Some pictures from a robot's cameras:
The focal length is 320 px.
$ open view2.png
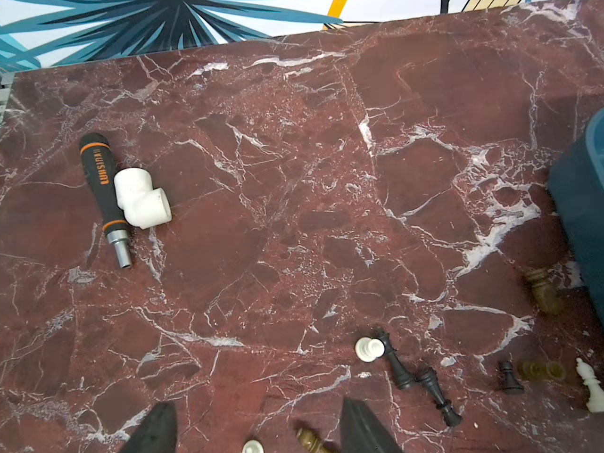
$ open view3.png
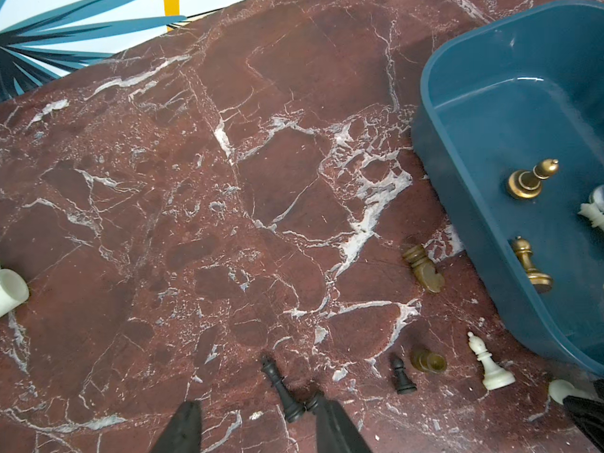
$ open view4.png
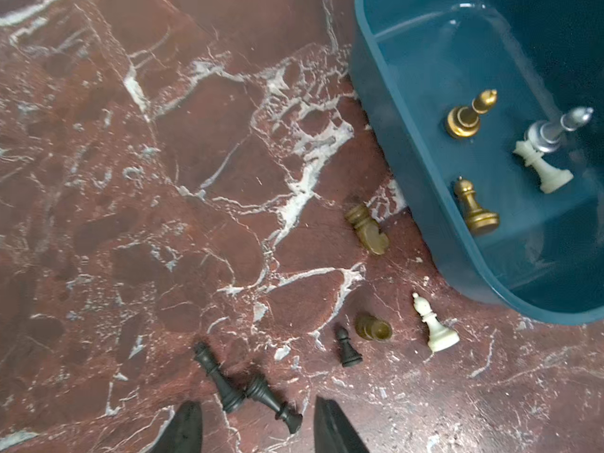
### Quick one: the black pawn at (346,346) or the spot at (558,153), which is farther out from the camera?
spot at (558,153)

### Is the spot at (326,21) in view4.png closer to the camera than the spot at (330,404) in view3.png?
No.

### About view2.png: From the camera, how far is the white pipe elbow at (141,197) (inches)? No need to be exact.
12

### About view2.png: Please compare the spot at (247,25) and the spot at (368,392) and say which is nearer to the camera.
spot at (368,392)

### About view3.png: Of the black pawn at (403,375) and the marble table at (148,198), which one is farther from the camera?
marble table

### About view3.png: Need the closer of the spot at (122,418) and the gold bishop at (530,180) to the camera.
spot at (122,418)

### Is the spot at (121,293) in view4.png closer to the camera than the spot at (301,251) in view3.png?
Yes.

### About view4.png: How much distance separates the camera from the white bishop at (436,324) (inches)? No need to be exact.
9

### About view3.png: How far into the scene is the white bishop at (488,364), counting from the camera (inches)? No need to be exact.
10

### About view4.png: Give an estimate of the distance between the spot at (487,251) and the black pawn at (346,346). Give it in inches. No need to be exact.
5

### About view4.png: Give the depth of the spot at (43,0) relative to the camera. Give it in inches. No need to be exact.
10

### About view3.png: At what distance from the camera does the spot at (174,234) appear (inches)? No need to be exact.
11

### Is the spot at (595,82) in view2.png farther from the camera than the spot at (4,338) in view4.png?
Yes.

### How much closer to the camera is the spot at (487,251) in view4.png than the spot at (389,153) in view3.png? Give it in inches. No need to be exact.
2

